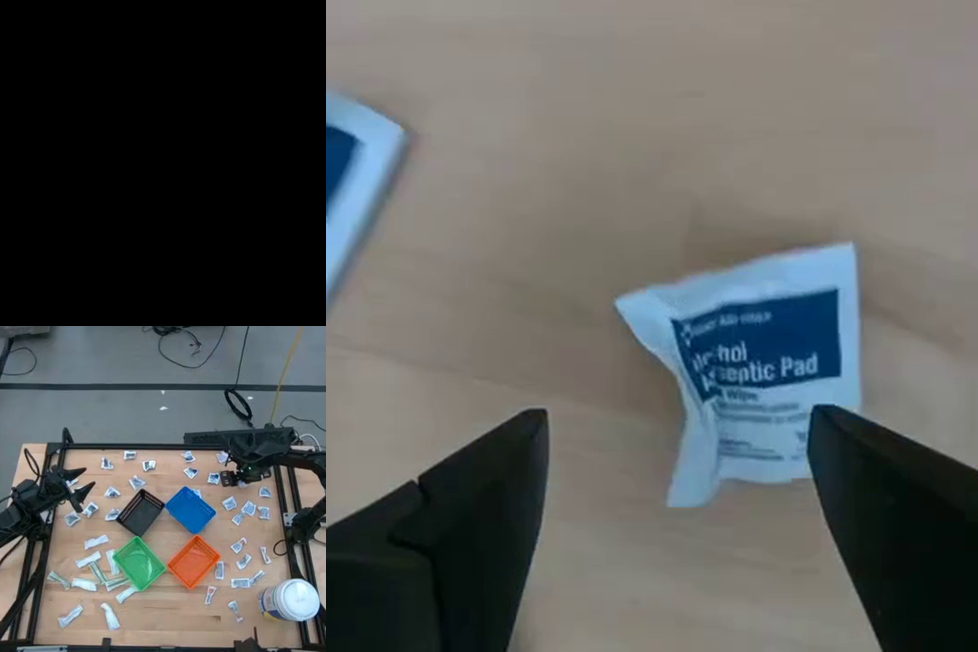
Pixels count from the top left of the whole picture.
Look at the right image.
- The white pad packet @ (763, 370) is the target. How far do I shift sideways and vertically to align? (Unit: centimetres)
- right 1.9 centimetres, up 0.6 centimetres
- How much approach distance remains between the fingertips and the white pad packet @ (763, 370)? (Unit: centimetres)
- 1.3 centimetres
